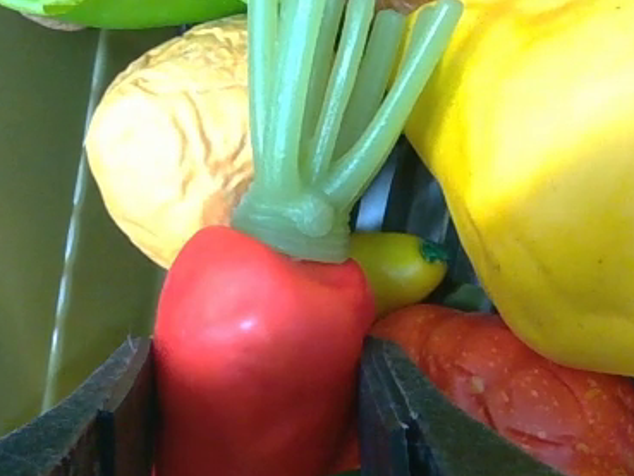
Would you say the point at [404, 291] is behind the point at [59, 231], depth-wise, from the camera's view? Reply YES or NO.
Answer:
NO
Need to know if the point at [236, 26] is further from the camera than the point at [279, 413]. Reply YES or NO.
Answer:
YES
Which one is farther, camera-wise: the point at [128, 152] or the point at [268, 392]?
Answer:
point at [128, 152]
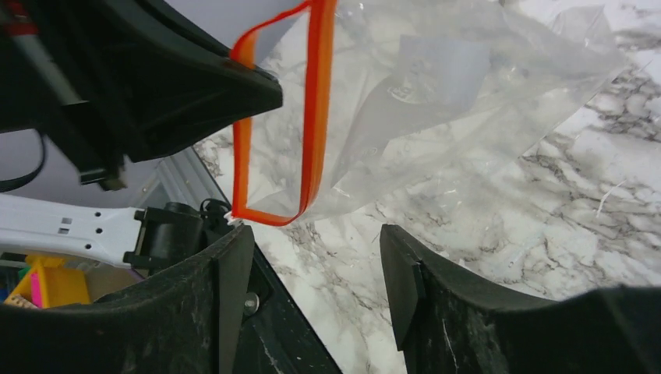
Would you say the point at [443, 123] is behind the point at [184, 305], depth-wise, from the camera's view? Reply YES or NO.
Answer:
YES
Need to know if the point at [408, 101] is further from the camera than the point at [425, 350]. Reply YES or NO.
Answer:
YES
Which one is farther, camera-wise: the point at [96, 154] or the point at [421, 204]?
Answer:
point at [421, 204]
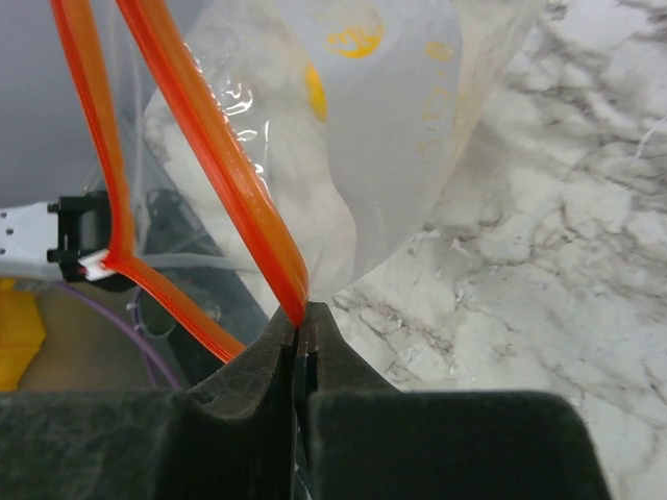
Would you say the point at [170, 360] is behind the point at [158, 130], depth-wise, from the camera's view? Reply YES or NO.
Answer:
NO
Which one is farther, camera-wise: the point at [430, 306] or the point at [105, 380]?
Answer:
point at [105, 380]
